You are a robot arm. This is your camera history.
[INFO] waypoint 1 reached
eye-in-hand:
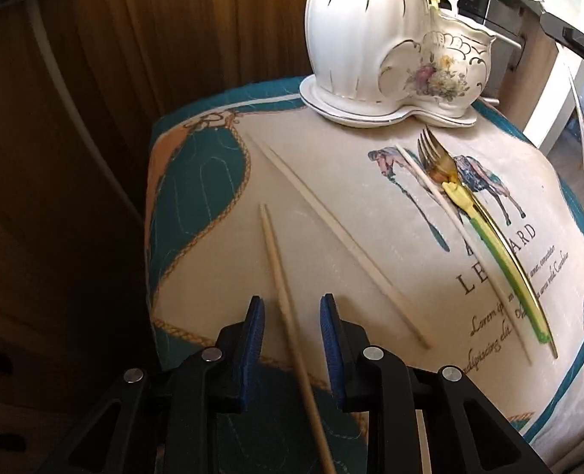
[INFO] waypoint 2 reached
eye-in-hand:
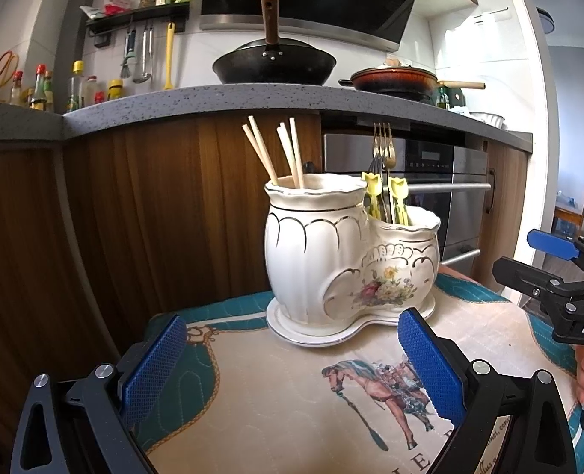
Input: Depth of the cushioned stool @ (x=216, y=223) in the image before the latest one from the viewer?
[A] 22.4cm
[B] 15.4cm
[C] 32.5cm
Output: [B]
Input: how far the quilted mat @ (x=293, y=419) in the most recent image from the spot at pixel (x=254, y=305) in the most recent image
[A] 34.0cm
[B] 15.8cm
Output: [B]
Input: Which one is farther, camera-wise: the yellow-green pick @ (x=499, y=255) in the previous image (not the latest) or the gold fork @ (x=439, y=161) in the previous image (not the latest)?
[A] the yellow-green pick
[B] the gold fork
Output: [B]
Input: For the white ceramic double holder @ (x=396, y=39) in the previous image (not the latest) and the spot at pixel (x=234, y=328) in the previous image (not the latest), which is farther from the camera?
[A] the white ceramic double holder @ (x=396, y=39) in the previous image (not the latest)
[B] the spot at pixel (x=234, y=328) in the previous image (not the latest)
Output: [A]
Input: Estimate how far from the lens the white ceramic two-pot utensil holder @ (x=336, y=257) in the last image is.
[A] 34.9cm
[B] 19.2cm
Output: [B]
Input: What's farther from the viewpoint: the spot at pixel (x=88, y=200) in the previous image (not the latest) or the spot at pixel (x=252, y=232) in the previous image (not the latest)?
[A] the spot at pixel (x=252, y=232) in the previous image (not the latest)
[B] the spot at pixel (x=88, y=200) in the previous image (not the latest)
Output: [B]
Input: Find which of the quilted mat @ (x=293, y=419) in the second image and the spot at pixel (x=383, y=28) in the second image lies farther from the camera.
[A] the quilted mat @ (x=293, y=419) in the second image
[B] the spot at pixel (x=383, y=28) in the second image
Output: [B]
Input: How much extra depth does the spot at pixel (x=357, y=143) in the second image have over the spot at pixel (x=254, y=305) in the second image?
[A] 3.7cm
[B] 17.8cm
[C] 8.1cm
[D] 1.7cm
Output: [B]
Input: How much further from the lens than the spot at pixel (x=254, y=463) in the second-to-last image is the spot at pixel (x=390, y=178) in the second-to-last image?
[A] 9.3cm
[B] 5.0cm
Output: [A]
